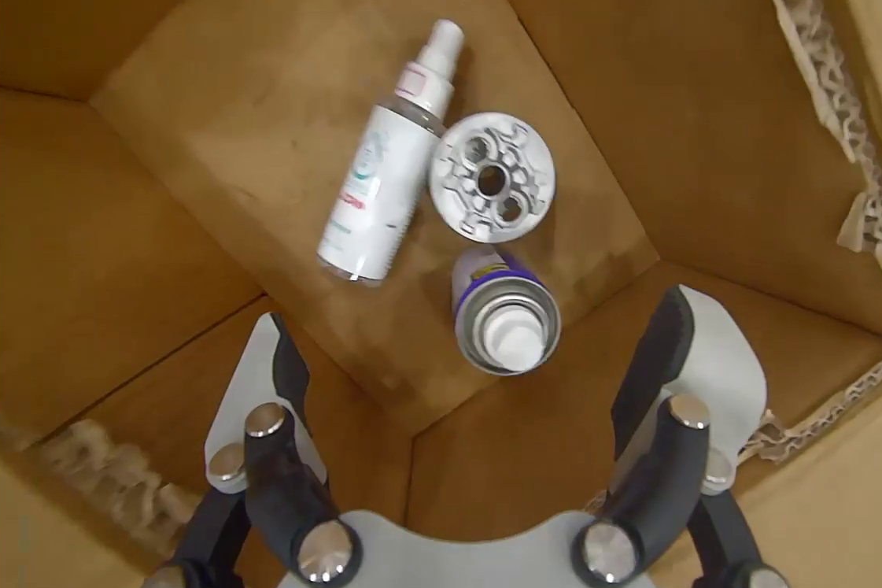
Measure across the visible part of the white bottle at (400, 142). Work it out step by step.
Actual span ≈ 15.7 cm
Edge pixels: (346, 278), (449, 21)
Span in pixels = √((449 − 346)² + (278 − 21)²) = 277 px
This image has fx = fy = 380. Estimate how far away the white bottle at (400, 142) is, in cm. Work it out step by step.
Distance from the camera = focal length × actual span ÷ span in pixels = 380 × 15.7 ÷ 277 = 21.5 cm
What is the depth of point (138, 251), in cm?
17.9
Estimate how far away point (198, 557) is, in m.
0.07
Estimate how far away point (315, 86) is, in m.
0.22
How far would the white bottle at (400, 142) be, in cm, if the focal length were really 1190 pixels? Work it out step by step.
Distance from the camera = focal length × actual span ÷ span in pixels = 1190 × 15.7 ÷ 277 = 67.4 cm
